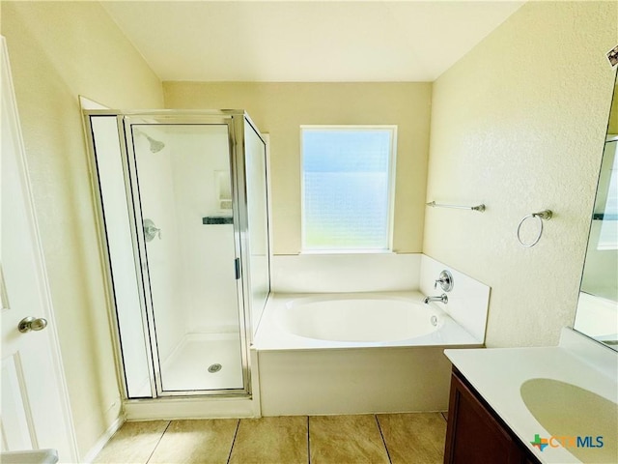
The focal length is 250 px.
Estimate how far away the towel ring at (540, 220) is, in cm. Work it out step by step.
Edge pixels: (546, 209), (526, 247)
Actual size ≈ 20.6 cm
Size in pixels = √((546 − 526)² + (247 − 209)²) = 43 px
Distance from the camera = focal length × actual size ÷ size in pixels = 250 × 20.6 ÷ 43 = 119.8 cm
